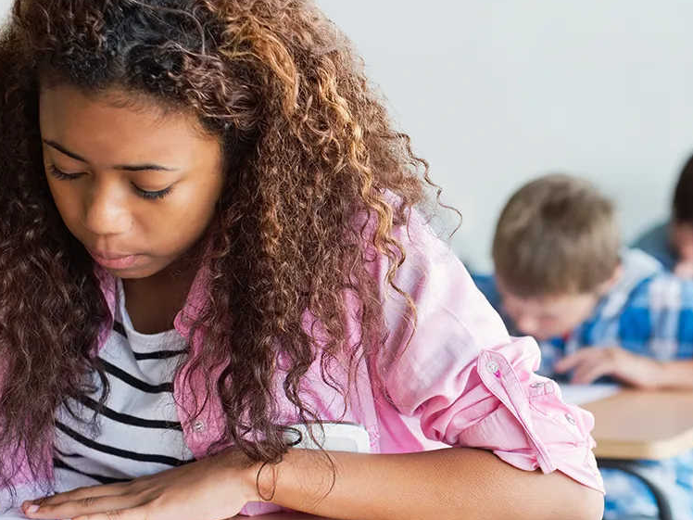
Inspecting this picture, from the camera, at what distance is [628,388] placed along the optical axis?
2.25 metres

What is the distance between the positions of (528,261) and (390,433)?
0.96 m

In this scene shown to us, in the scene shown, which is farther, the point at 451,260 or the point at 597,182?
the point at 597,182

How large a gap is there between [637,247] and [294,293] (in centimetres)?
260

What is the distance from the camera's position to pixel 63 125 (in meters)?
1.07

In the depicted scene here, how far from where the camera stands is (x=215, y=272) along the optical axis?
3.71 feet

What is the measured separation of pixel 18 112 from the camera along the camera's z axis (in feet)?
3.95

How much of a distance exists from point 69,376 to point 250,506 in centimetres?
21

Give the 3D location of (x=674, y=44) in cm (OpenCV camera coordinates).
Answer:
(108, -71, 430)

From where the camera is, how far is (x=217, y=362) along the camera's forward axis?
1.13 meters

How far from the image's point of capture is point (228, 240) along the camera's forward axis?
3.70 ft

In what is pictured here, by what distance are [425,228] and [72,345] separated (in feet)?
1.12

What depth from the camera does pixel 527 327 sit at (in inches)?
86.5

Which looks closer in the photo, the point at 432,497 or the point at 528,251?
the point at 432,497

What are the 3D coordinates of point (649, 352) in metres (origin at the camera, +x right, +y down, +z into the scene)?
(0.54, 0.16, 2.31)

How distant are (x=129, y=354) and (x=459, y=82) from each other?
3345mm

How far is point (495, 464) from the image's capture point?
1.09 meters

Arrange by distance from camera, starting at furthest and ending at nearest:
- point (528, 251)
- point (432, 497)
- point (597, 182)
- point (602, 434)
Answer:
point (597, 182), point (528, 251), point (602, 434), point (432, 497)

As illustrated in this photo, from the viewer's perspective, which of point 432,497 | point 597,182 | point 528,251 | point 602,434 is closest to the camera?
point 432,497

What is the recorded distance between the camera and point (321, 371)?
1.15 meters

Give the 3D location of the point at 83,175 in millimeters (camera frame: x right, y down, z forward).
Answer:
(-216, -69, 1090)

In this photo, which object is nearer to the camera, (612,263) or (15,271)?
(15,271)

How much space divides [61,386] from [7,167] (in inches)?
8.3
